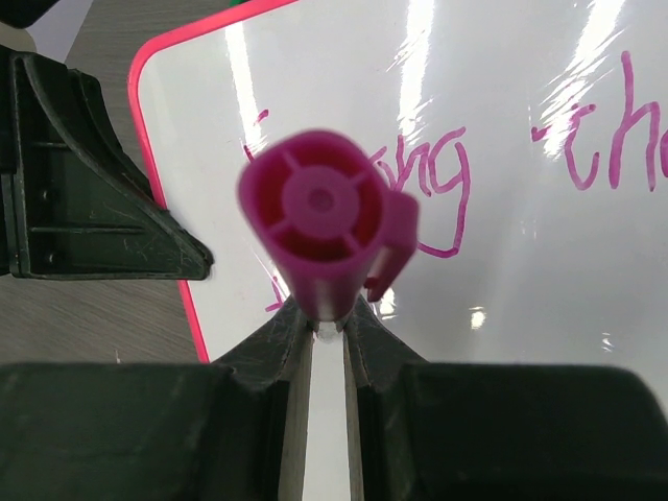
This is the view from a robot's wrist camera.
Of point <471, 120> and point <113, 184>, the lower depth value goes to point <471, 120>.
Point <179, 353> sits 344 millimetres from the camera.
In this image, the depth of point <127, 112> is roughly 469 millimetres.
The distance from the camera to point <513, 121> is 141 millimetres.
